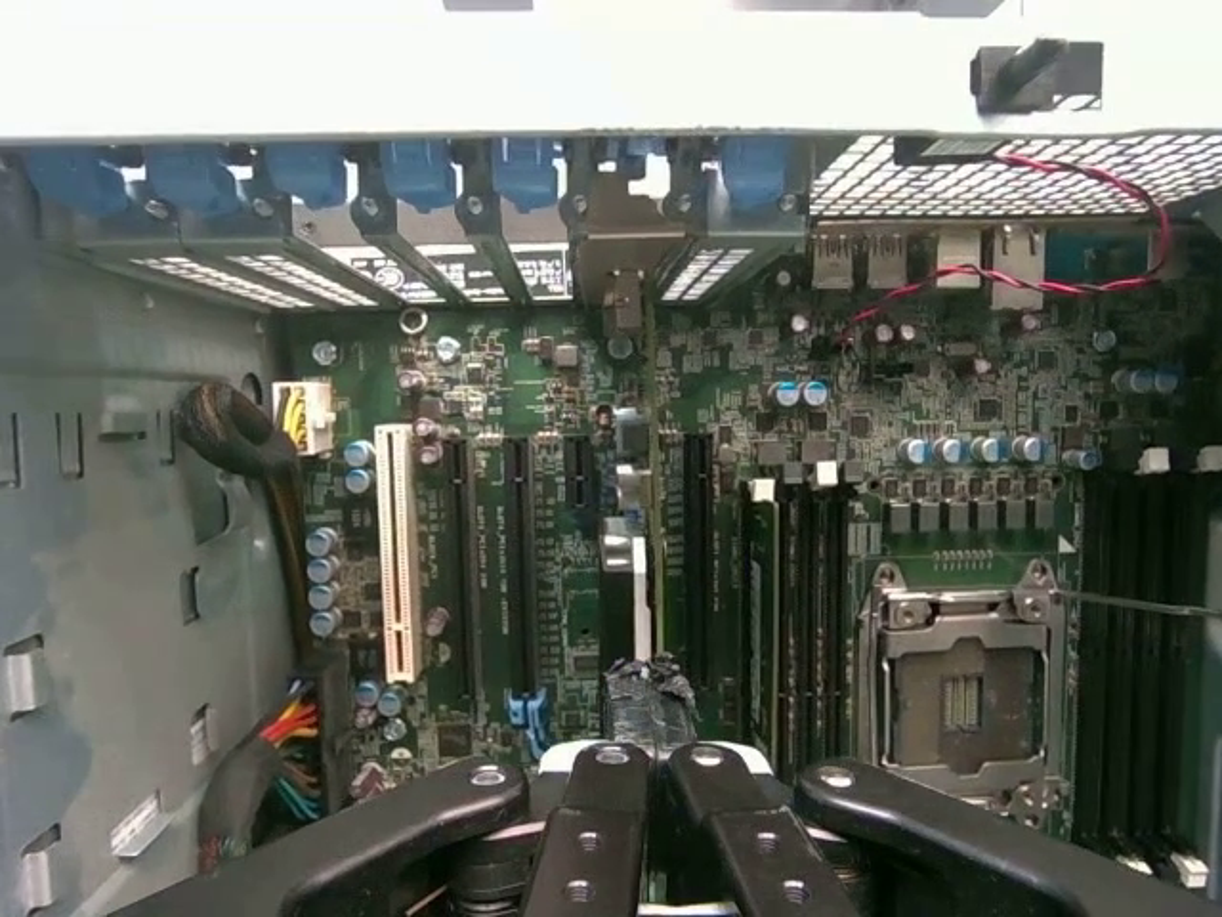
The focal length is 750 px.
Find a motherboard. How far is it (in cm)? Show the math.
Location: (833, 501)
Edges: (306, 505), (1097, 554)
Size in the image = √((1097 - 306)² + (554 - 505)²) = 793 px
True size ≈ 28.0 cm
Distance from the camera = focal length · true size / size in the image = 750 · 28.0 / 793 = 26.5 cm
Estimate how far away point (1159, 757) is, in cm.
27.3
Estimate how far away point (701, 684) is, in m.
0.265
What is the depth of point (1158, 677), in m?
0.271
